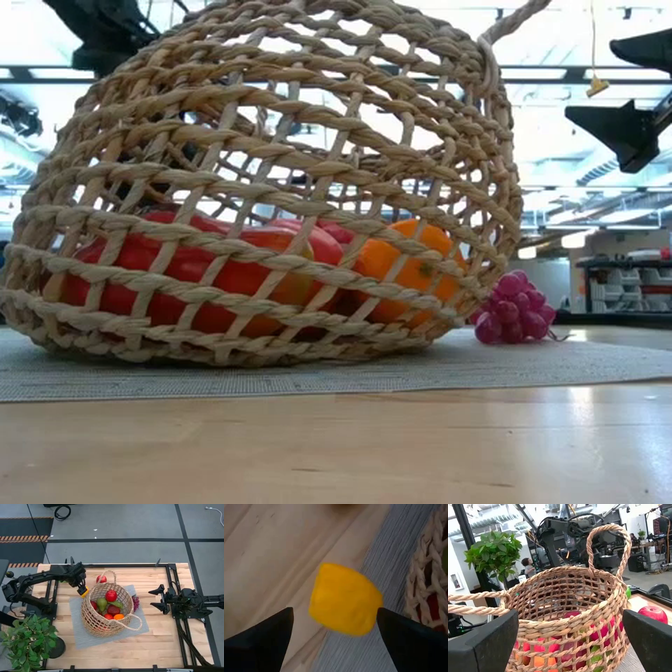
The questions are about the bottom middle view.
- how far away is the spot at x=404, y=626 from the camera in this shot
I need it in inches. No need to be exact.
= 3
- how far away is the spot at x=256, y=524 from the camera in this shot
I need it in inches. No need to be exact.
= 8
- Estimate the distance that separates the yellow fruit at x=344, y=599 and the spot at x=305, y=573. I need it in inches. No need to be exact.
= 4
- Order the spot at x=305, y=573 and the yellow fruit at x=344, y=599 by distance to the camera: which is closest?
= yellow fruit at x=344, y=599
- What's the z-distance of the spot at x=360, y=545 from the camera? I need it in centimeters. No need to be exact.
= 22
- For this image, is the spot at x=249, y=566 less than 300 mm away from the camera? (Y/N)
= Y
